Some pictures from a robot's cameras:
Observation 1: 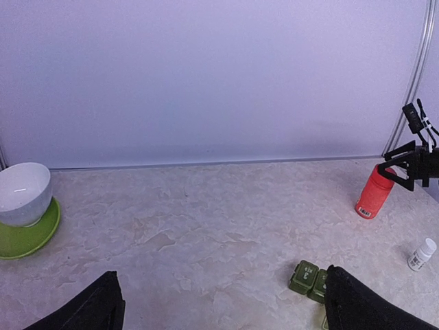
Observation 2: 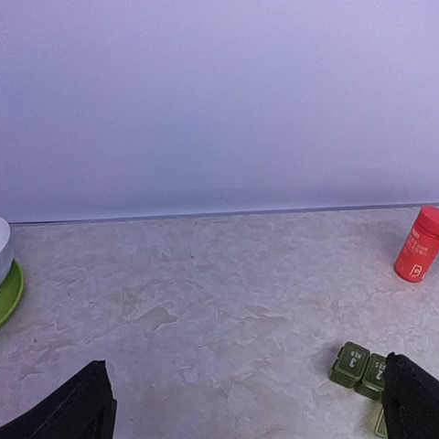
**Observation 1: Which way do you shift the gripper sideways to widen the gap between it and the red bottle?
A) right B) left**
B

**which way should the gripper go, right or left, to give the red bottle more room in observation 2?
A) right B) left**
B

